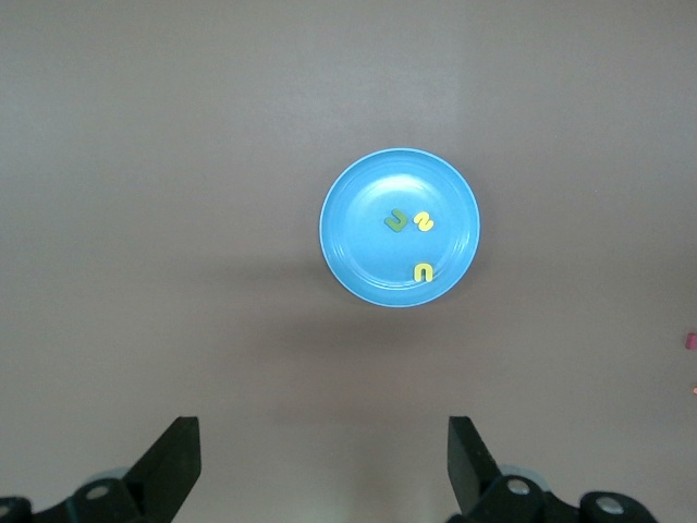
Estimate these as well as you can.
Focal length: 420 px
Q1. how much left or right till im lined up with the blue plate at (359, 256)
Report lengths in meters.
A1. Right by 0.020 meters

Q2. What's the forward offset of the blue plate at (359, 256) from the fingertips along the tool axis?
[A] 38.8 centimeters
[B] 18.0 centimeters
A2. A

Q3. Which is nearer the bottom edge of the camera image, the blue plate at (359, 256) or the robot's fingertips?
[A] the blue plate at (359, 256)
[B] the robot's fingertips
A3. B

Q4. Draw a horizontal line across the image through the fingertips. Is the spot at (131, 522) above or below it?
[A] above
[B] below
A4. B

